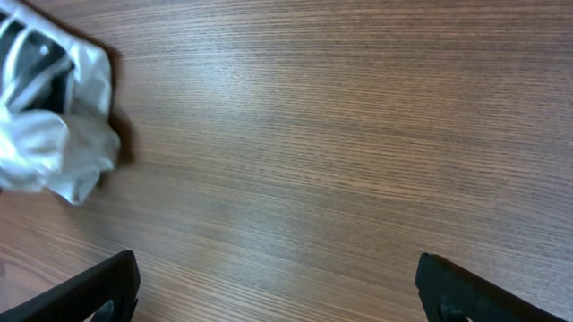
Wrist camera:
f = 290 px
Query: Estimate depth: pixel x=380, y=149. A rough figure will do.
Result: 9 in
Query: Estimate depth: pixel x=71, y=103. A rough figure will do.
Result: 12 in
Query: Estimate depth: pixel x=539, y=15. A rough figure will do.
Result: 7 in
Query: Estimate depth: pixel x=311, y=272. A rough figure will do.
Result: 11 in
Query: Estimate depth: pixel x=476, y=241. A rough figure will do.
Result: 9 in
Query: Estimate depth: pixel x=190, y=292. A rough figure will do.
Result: 14 in
